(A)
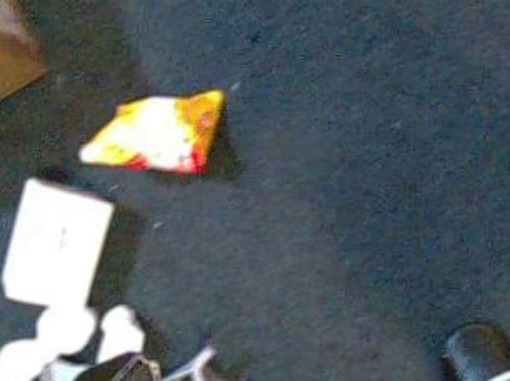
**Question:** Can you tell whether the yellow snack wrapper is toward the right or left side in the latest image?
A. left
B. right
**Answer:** A

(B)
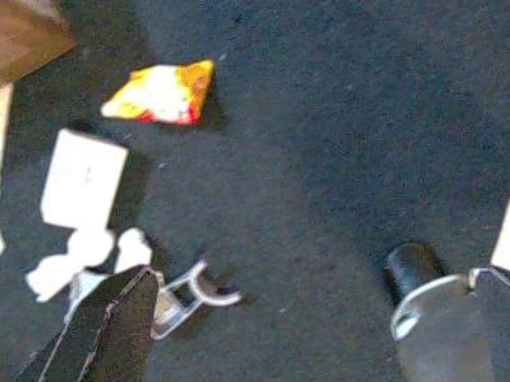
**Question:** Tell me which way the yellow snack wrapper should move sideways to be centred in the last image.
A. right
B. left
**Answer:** A

